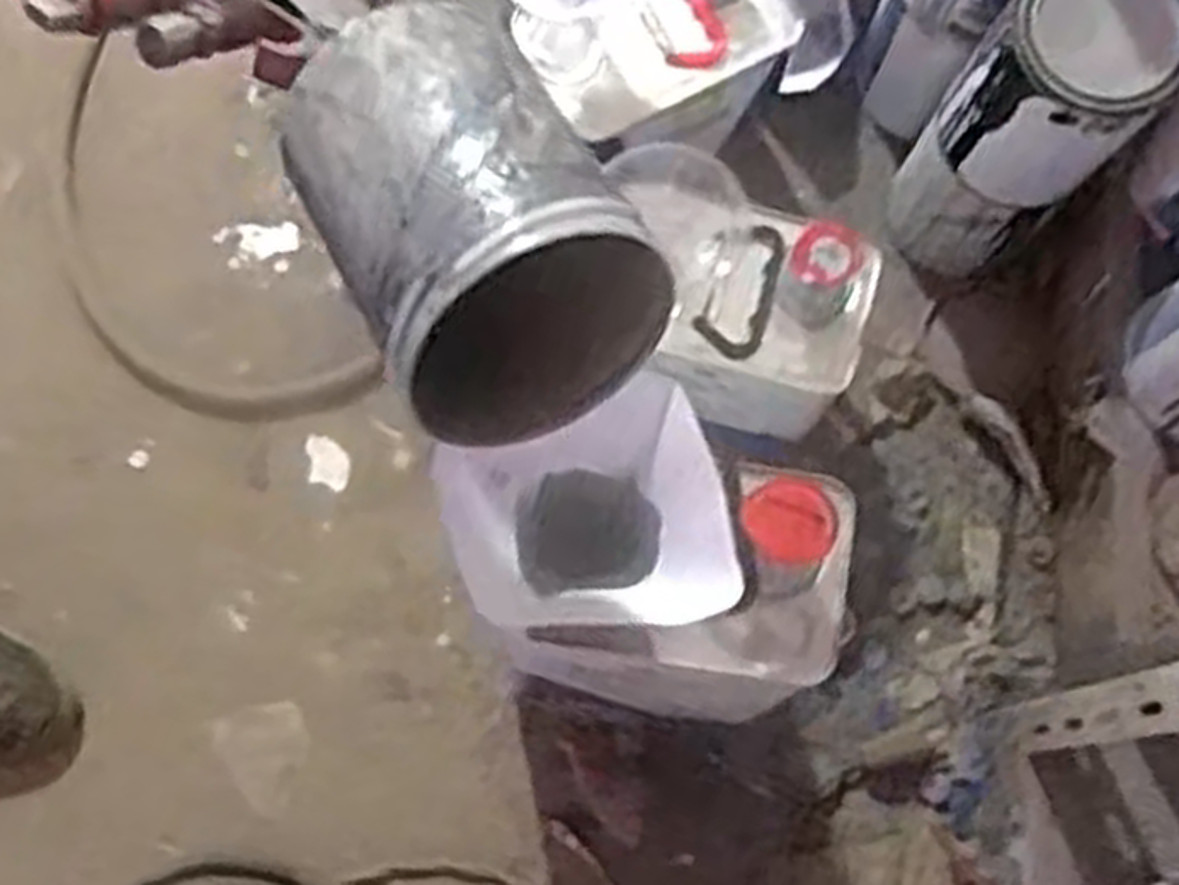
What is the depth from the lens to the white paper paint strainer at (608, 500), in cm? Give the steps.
Edge pixels: (458, 572), (723, 476)
Actual size parallel to the image plane: about 11.8 cm
Size in pixels = sqrt((723 - 458)^2 + (572 - 476)^2) = 282 px
Focal length: about 1360 px
Distance from the camera = focal length * actual size / size in pixels = 1360 * 11.8 / 282 = 56.9 cm
